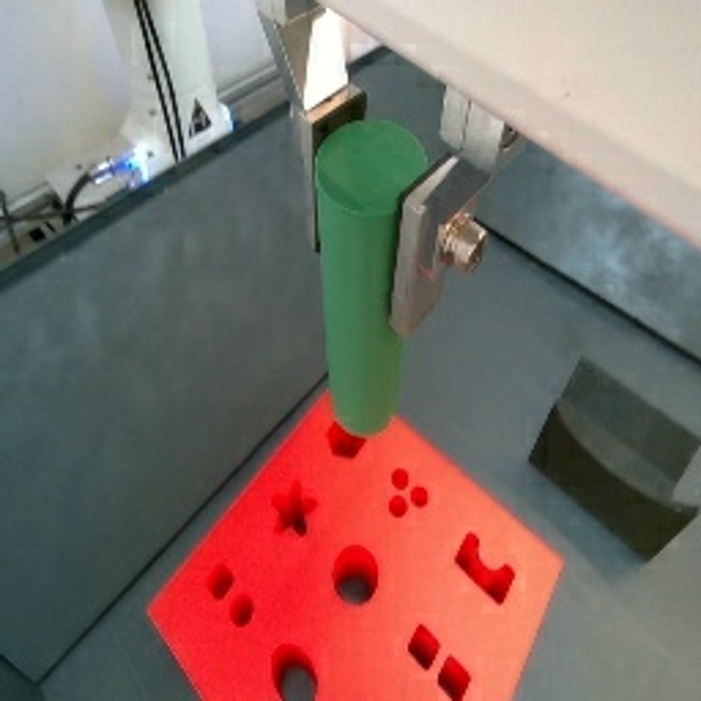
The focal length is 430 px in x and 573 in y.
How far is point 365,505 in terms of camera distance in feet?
1.184

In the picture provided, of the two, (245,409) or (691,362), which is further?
(691,362)

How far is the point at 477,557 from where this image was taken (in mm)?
343

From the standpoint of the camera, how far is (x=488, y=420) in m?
0.465

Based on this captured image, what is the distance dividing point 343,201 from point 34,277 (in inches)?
13.17

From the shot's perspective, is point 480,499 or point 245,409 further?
point 245,409

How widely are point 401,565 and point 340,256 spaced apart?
0.847 ft

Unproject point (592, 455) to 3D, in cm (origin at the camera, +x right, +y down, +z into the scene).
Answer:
(22.2, 6.8, 37.7)

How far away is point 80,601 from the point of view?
0.351 meters

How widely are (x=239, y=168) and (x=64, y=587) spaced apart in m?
0.324

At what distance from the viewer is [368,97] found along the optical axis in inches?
20.84

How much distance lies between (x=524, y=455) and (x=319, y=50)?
40.2cm

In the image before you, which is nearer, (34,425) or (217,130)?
(34,425)

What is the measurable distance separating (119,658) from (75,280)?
238 millimetres

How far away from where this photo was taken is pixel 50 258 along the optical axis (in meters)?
0.352

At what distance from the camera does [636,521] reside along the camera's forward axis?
374 millimetres

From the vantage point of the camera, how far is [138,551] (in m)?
0.377

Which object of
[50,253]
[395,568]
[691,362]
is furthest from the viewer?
[691,362]

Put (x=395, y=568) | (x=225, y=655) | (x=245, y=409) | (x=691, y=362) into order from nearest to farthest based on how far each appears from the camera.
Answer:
(x=225, y=655) → (x=395, y=568) → (x=245, y=409) → (x=691, y=362)

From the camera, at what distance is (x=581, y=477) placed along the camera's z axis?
39.7 centimetres

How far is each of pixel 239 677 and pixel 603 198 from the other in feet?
1.903

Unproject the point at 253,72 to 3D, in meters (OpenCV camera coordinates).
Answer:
(-0.196, -0.464, 0.938)

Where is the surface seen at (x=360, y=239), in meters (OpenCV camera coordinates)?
(0.005, -0.024, 0.121)
